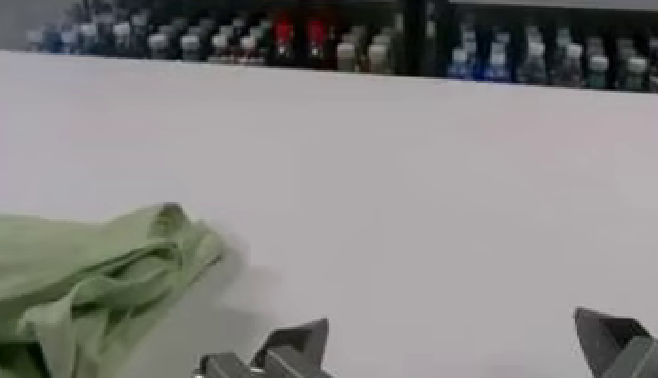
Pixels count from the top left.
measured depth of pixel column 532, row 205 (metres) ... 0.424
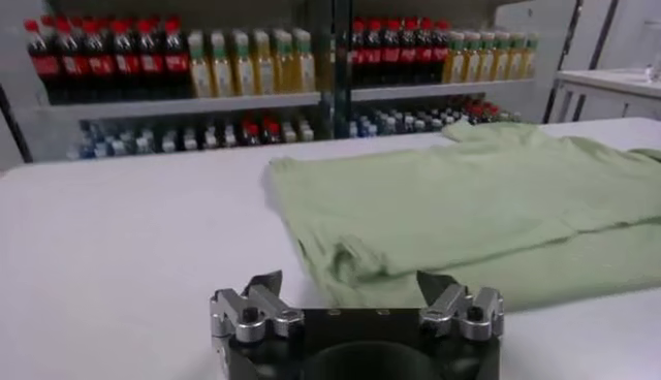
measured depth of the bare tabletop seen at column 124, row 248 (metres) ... 0.326
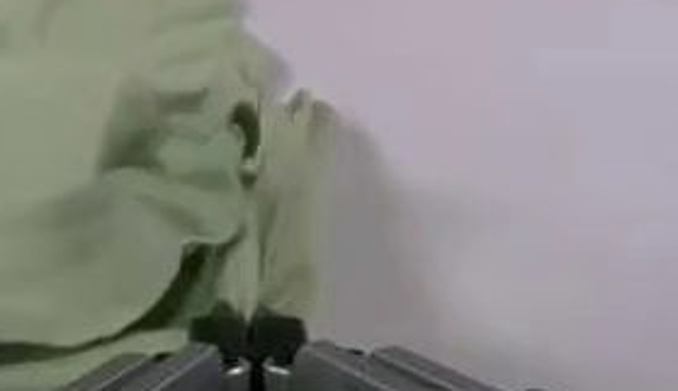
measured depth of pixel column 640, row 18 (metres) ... 0.505
